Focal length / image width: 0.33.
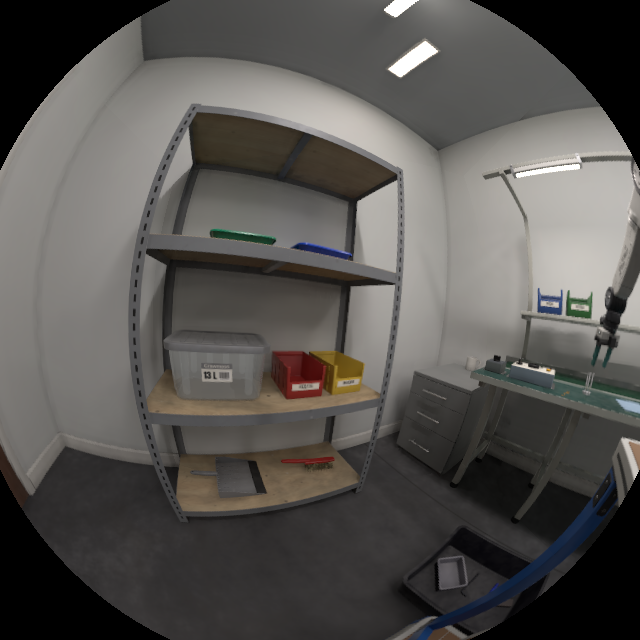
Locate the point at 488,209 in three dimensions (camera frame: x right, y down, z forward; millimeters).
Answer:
(1328, -871, 1144)

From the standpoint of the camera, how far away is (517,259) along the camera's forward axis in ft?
3.236

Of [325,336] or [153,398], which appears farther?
[325,336]

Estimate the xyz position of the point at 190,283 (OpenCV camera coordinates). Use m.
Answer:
(-0.564, -0.159, 0.800)

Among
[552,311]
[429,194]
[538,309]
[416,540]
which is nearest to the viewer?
[416,540]

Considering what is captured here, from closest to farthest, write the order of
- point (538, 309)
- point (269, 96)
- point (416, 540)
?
1. point (416, 540)
2. point (538, 309)
3. point (269, 96)

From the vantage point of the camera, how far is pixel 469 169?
1215mm

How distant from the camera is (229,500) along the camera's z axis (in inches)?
24.25

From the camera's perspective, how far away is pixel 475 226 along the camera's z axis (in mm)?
1280

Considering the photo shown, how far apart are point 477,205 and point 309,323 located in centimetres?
165.7

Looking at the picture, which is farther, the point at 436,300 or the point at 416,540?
the point at 436,300

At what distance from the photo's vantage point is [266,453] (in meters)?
1.006

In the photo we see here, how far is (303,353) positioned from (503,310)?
1395 mm

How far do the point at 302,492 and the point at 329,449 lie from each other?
39.0 centimetres

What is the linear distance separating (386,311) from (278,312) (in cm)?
67.9

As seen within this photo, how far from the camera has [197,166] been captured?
0.713 metres

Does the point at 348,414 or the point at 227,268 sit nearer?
the point at 227,268

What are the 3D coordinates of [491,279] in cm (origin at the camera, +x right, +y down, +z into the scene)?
(126.7, -29.9, 119.5)

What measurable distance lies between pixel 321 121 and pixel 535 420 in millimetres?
2400

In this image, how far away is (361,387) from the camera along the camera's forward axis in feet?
2.968

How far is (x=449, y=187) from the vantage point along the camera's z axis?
144.9cm

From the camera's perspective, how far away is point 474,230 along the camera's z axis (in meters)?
1.293

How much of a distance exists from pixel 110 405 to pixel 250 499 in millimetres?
828
